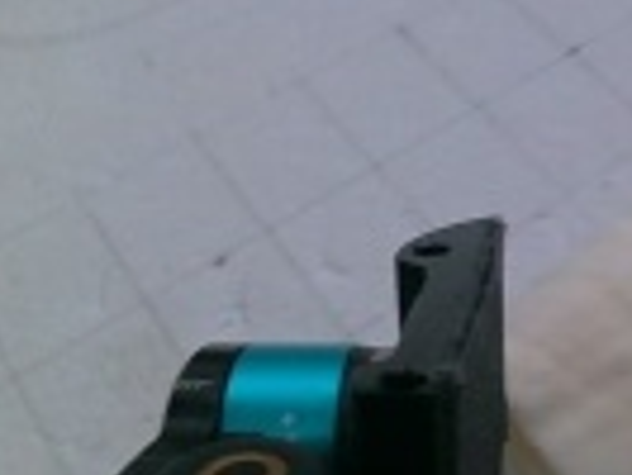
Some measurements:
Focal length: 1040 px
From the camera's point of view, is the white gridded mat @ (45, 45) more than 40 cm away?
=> no
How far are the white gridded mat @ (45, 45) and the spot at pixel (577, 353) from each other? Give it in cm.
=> ~11.2 cm
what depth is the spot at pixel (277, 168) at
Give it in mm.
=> The spot at pixel (277, 168) sits about 170 mm away.
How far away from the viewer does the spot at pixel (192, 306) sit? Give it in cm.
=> Close to 15.8 cm.
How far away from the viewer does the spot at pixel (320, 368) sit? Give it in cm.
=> Maybe 8.4 cm.
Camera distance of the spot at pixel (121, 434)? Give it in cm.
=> I'd estimate 14.7 cm.
